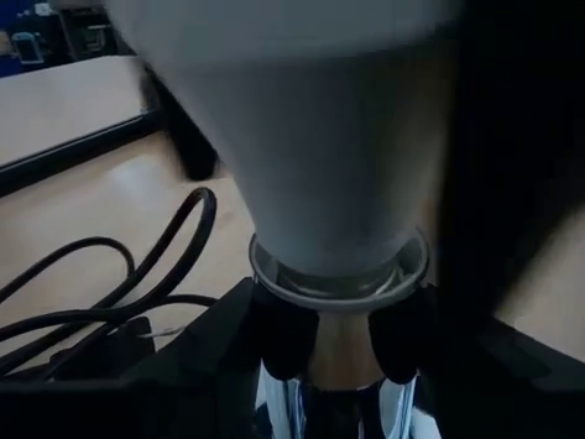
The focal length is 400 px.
Operator: Suppose a laser rangefinder on the camera measures both. Which reflection returns sooner, the lightbulb near x=308, y=136 or the socket near x=328, y=371?
Robot: The lightbulb.
Operator: Would the socket near x=328, y=371 need a longer hook than the lightbulb near x=308, y=136 to pull it in to the camera?
Robot: Yes.
